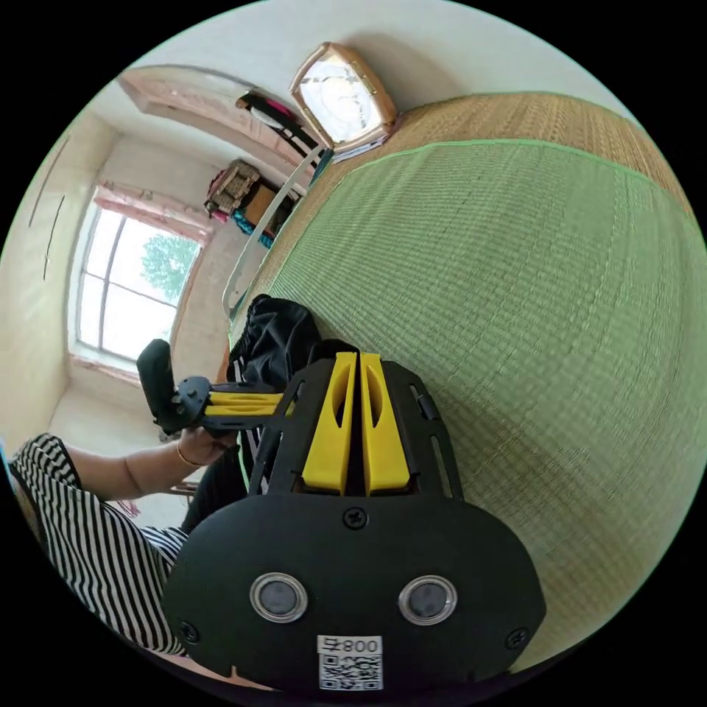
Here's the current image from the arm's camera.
> Measure how much further back pixel [361, 305] is relative to pixel [463, 338]. Answer in cm.
Pixel [361, 305] sits 9 centimeters further back.
> Measure how much further back pixel [255, 256] is relative to pixel [446, 353]. Answer in cm.
Pixel [255, 256] sits 185 centimeters further back.
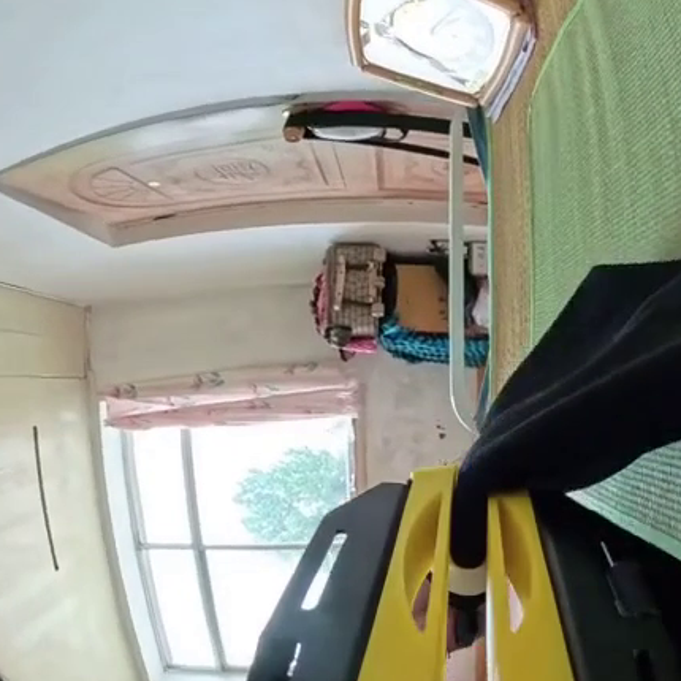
> Measure how much further back pixel [78, 646] is relative to pixel [369, 561]. Answer in cm.
Pixel [78, 646] sits 219 centimeters further back.
